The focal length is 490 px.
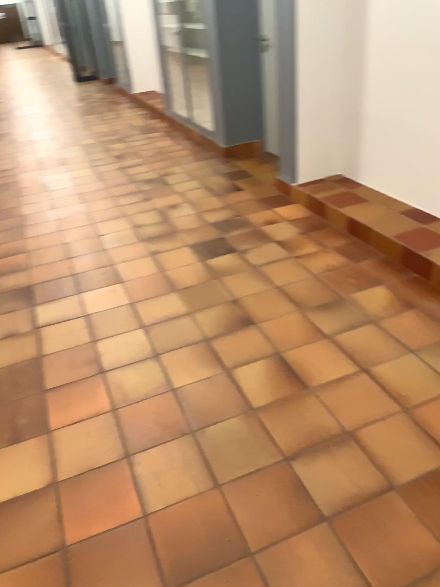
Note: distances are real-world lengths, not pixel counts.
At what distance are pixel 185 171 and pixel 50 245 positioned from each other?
5.36 ft

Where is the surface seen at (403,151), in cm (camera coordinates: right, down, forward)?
(115, -85, 306)

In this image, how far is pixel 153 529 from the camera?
148 centimetres

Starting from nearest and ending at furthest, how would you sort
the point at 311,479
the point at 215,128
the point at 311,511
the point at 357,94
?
the point at 311,511 < the point at 311,479 < the point at 357,94 < the point at 215,128

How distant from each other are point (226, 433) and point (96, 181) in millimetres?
3379

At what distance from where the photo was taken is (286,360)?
2.12 m

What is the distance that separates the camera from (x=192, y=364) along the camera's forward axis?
2148 mm

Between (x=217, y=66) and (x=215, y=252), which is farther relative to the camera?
(x=217, y=66)

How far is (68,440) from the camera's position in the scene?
5.99 ft

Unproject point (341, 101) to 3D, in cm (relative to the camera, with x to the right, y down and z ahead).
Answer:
(88, -134, 350)

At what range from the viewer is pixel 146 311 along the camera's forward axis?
100 inches

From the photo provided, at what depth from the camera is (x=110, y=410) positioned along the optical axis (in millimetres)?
1946

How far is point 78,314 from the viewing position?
2.58 metres

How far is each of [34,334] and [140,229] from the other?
1285mm

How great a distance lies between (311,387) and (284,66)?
2.50 meters

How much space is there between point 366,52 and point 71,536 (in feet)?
10.4

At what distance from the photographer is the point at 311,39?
323cm

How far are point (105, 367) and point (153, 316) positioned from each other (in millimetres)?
419

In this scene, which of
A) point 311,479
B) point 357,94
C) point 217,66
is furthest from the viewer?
point 217,66

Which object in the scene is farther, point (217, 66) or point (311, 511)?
point (217, 66)

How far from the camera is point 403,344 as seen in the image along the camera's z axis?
6.97 feet

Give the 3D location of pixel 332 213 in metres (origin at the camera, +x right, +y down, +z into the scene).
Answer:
(0.76, -0.50, 3.29)

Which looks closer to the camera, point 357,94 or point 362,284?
point 362,284
